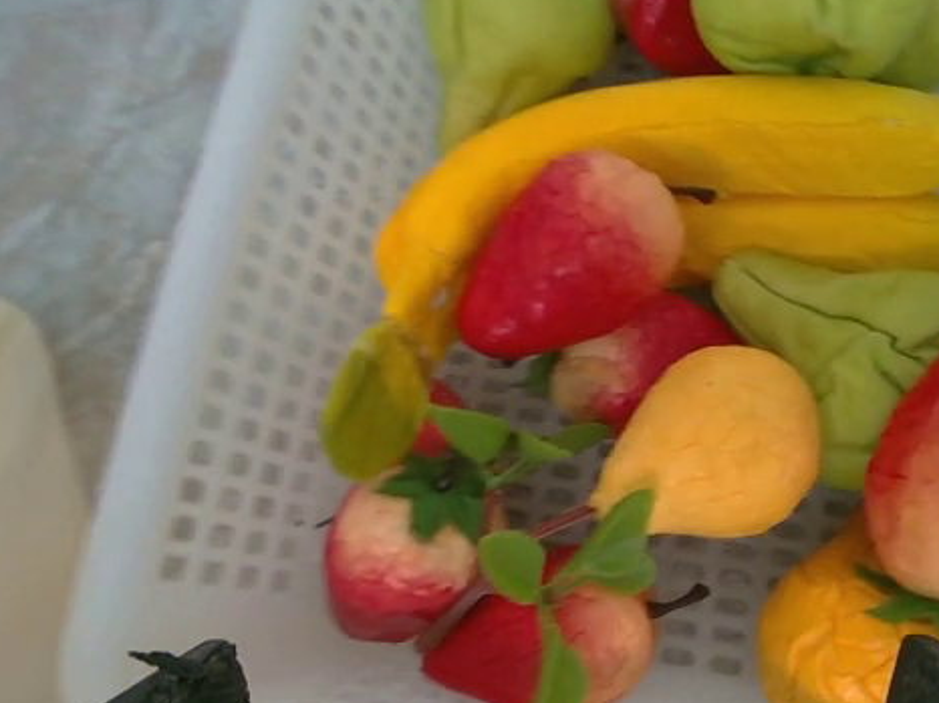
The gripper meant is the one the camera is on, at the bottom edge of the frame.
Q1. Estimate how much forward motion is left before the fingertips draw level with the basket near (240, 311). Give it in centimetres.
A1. Approximately 14.3 centimetres.

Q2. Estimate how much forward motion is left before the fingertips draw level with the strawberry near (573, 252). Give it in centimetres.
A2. Approximately 14.3 centimetres.

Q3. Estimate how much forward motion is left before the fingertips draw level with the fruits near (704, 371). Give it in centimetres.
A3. Approximately 11.9 centimetres.

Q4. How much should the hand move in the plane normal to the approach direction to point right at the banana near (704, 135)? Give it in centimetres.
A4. Right by 4.3 centimetres and up by 3.9 centimetres.

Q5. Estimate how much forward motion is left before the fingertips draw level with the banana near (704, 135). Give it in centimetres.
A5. Approximately 18.1 centimetres.

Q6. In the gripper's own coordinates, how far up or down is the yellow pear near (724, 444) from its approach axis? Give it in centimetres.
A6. Down by 2.7 centimetres.

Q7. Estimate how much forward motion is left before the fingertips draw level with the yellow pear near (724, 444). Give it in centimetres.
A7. Approximately 10.6 centimetres.

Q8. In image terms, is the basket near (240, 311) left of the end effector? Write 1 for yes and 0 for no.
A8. 1

